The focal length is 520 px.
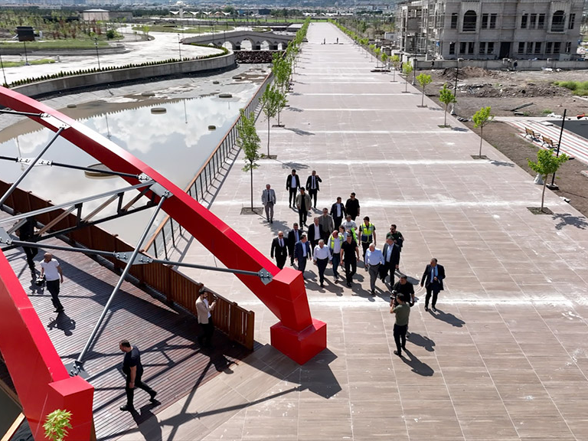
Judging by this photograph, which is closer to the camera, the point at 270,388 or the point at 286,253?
the point at 270,388

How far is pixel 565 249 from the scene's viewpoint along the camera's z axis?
13.7 m

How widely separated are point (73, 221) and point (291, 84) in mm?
35004

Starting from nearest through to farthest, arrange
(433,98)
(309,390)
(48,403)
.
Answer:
(48,403)
(309,390)
(433,98)

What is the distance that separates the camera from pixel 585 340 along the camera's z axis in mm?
9871

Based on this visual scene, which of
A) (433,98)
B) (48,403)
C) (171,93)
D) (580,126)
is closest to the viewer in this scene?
(48,403)

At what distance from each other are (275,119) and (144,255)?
2276 centimetres

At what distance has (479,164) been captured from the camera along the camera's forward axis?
21518mm

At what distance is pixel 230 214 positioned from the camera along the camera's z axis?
16281 millimetres

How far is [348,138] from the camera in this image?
26018 mm

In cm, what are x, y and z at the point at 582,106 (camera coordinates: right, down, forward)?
(2090, -825, 3633)

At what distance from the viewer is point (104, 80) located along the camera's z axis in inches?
2017

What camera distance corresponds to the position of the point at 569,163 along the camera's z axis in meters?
22.3

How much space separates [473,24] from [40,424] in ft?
220

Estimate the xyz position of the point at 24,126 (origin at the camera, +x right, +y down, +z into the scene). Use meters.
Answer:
(-17.94, -6.25, 35.72)

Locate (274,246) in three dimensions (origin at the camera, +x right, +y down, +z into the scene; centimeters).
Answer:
(-45, 60, 1214)

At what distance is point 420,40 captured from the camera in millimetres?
75107

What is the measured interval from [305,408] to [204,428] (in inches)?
62.0

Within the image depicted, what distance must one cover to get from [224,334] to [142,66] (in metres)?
51.0

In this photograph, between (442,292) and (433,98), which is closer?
(442,292)

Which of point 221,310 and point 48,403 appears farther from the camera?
point 221,310

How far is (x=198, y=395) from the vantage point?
847cm

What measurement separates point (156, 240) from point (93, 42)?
250ft
